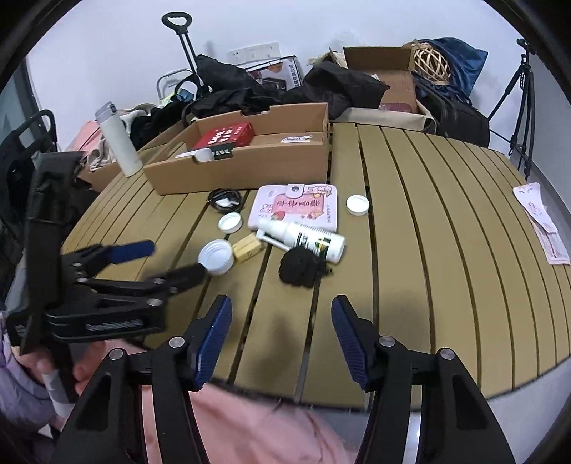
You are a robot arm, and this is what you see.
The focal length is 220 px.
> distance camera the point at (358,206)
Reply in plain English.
263 millimetres from the camera.
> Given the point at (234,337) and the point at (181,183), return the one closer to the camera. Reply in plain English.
The point at (234,337) sits closer.
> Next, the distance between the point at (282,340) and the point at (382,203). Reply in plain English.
Looks like 209 millimetres.
